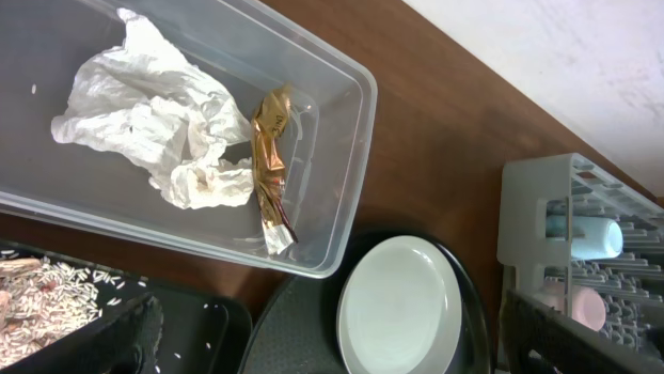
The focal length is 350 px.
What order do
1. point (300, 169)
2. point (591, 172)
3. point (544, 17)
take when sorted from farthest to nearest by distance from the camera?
point (591, 172), point (544, 17), point (300, 169)

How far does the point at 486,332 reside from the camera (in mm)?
476

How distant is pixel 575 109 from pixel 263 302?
26.40 inches

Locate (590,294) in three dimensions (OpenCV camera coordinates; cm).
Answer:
(34.9, 14.5, 46.0)

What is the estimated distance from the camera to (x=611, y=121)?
0.661 metres

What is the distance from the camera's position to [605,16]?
1.492 feet

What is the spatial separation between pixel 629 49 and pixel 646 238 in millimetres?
417

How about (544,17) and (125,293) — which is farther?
(544,17)

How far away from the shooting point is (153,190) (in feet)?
0.980

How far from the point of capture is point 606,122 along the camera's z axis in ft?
2.189

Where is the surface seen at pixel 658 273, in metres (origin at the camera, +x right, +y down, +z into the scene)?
(0.644, 0.170, 0.673)

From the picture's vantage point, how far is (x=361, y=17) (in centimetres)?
45.6

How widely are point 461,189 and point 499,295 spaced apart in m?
0.176

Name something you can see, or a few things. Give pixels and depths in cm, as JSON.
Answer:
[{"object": "white tissue", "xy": [152, 117], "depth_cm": 26.6}, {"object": "gold wrapper", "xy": [271, 165], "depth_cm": 32.8}]

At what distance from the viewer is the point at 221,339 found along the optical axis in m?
0.316

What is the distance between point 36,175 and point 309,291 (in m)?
0.254

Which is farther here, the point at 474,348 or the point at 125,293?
the point at 474,348

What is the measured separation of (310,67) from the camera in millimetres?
321
